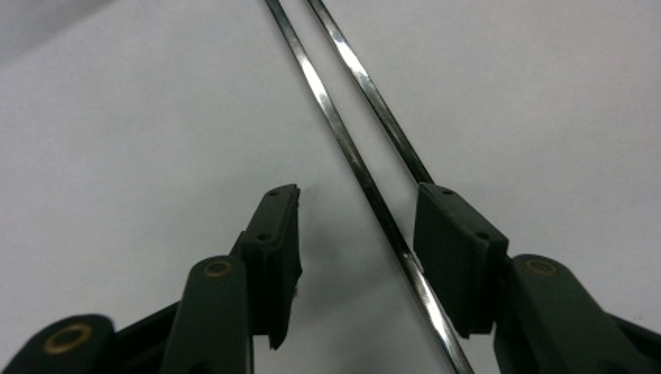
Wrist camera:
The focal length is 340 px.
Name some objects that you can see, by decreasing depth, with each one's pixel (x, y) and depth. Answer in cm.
1. shiny metal rod: [443, 332]; 11.8 cm
2. shiny metal rod: [406, 150]; 11.5 cm

